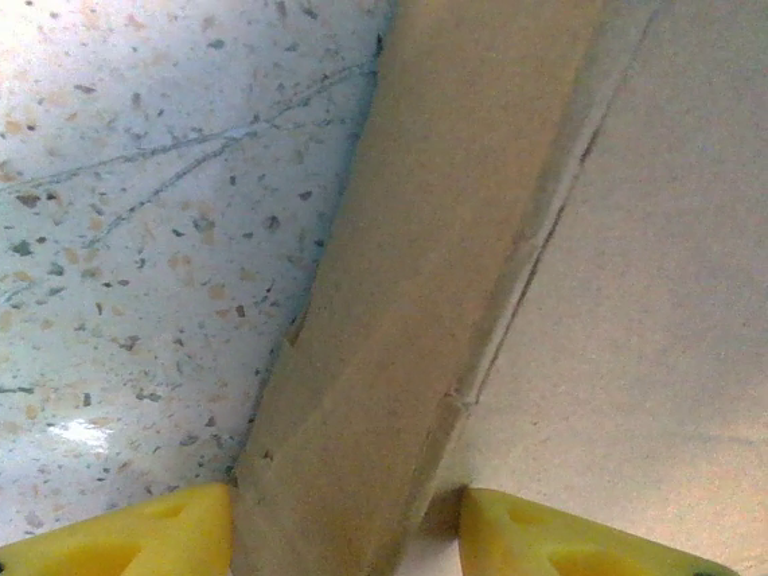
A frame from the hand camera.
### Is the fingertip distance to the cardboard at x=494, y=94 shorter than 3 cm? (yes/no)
no

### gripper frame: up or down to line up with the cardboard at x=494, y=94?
up

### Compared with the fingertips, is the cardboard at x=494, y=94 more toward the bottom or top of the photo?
top

